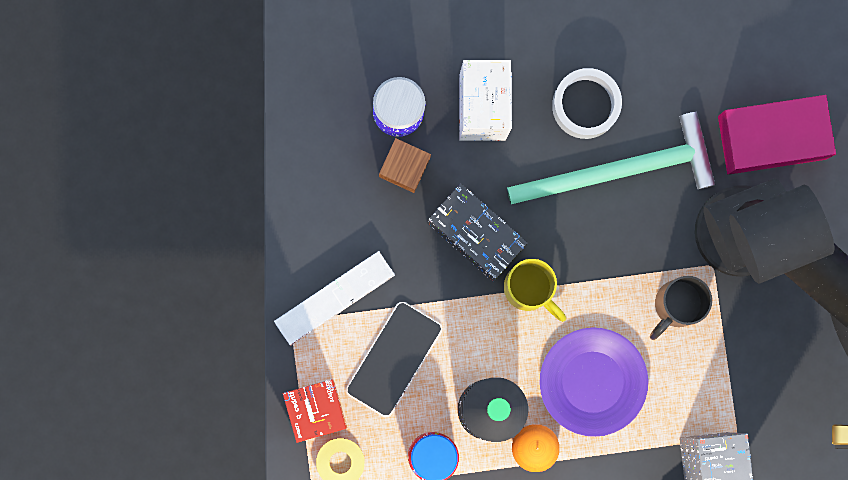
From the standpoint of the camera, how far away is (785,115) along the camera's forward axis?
3.626m

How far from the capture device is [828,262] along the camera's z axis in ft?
11.141

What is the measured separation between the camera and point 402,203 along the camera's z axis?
145.02 inches

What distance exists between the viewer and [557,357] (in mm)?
3657

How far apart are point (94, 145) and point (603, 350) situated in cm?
118.3

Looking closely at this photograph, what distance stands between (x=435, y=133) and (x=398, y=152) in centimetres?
8.5

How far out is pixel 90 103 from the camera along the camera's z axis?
174.85 inches

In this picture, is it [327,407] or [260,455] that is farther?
[260,455]

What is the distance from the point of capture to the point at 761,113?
11.894 feet

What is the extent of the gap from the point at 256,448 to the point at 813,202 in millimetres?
1405

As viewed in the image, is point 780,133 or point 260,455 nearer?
point 780,133

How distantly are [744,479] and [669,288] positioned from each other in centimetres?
34.4

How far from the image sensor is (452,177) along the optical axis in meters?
3.688

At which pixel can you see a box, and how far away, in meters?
(315,410), 3.460 meters

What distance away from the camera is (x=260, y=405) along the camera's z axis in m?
4.413

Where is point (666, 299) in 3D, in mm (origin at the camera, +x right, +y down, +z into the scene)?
(352, 86, 3676)

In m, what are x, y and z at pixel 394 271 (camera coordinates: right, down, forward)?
(-0.043, 0.046, 3.677)

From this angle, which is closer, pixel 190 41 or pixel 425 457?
pixel 425 457
